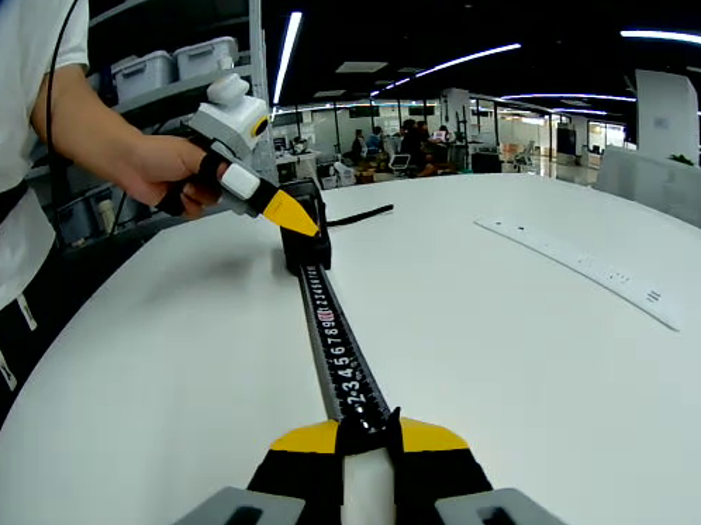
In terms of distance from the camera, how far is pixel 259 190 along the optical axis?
25.1 centimetres

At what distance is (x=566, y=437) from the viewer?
9.3cm

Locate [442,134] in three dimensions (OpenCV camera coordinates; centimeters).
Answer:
(169.2, -244.3, 506.4)

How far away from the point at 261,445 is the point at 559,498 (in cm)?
13.6

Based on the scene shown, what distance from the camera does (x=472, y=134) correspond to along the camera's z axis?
5072mm

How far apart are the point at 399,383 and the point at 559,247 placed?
27.0 cm

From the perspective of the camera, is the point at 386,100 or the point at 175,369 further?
the point at 386,100

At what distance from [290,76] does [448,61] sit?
9.827 ft

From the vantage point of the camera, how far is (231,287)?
283 millimetres

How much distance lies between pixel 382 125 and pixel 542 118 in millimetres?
3523

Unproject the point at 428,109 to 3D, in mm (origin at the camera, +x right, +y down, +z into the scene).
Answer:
(1560, -3217, 5459)

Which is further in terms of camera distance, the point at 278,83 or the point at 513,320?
the point at 278,83

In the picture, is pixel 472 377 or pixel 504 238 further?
pixel 504 238

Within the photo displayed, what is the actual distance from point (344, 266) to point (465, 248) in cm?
13.2

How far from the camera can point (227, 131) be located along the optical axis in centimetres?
26.3

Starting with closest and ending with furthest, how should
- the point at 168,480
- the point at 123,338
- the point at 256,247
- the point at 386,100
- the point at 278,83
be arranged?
the point at 168,480 → the point at 123,338 → the point at 256,247 → the point at 278,83 → the point at 386,100

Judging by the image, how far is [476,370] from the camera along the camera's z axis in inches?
5.78

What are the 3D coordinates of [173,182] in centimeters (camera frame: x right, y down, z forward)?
(-18.4, -8.5, 26.3)

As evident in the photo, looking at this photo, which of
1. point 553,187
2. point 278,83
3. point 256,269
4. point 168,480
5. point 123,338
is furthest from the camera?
point 278,83

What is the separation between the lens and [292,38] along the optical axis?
3.100 meters

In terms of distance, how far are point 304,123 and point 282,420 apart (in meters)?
6.278

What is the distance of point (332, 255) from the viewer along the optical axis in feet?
1.071

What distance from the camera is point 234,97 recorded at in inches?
10.30
